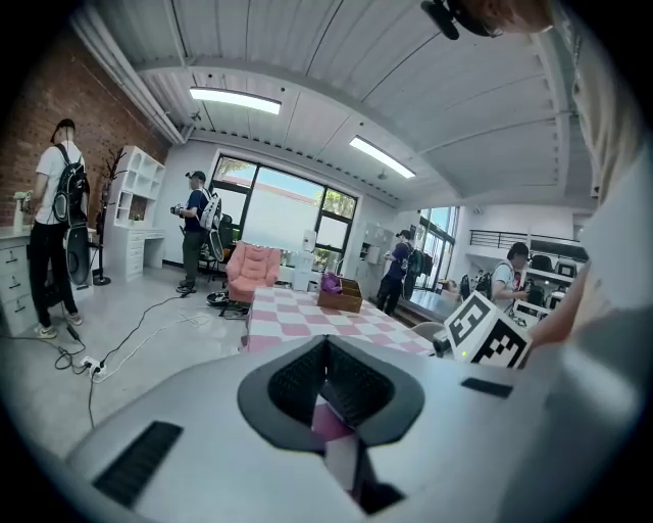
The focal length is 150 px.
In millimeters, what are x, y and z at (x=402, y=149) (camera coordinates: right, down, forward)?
(1280, -1834, 2053)

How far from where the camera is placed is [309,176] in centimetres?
333.3

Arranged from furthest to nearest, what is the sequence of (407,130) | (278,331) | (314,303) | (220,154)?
(220,154), (407,130), (314,303), (278,331)

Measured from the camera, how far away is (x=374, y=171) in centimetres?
298.8

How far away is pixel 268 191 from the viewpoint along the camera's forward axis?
3.262 meters

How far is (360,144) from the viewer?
1.774 metres

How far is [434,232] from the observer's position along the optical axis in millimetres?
4460

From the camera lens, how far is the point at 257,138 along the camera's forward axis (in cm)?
250.9

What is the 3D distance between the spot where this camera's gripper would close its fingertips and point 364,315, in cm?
59.4

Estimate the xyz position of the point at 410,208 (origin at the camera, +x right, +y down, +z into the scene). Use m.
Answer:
(2.330, -1.405, 3.747)

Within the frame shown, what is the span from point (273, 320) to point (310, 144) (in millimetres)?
3219

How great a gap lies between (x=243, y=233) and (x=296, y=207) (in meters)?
1.377

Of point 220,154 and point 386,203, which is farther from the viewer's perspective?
point 386,203

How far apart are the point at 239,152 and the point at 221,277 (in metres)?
2.677

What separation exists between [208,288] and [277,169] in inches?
114.67

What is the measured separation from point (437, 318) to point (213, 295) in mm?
3903

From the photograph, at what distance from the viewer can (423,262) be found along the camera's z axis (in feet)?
15.081

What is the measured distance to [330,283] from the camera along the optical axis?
64.6cm

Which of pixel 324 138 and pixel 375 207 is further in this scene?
pixel 375 207

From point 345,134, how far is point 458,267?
5.196m

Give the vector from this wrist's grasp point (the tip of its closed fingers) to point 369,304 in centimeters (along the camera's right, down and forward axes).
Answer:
(23.9, 19.3, 70.1)

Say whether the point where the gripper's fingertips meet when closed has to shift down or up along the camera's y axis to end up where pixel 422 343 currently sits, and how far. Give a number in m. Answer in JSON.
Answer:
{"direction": "down", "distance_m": 0.246}

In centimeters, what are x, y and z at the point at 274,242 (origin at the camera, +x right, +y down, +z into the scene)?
(-118.3, -42.2, 351.0)

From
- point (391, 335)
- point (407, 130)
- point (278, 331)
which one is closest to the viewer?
point (278, 331)

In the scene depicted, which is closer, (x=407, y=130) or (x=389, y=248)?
(x=407, y=130)

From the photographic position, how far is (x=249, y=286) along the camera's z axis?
5.569 feet

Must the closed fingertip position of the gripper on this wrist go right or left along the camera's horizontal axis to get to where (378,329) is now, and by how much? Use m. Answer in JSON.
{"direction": "right", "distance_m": 0.191}
